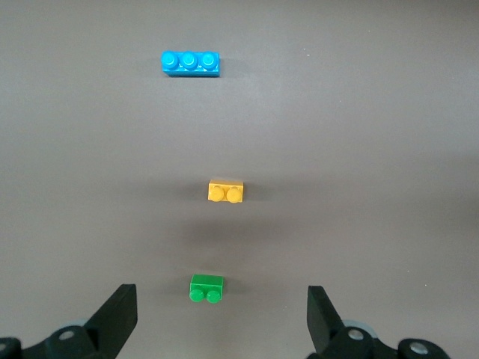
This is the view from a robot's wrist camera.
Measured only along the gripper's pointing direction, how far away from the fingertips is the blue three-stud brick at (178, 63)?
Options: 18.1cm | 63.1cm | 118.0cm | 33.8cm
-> 33.8cm
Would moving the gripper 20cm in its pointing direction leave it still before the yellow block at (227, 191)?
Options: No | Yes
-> Yes
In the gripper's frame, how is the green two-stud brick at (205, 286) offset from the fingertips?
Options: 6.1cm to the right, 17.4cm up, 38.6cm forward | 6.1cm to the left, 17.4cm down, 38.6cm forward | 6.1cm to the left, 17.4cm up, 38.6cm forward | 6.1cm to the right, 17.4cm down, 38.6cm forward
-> 6.1cm to the left, 17.4cm down, 38.6cm forward
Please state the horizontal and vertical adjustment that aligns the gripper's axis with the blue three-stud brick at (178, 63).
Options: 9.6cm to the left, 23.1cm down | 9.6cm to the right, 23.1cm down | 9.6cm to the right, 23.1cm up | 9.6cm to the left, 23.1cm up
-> 9.6cm to the left, 23.1cm up
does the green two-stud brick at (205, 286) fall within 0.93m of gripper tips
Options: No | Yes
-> Yes
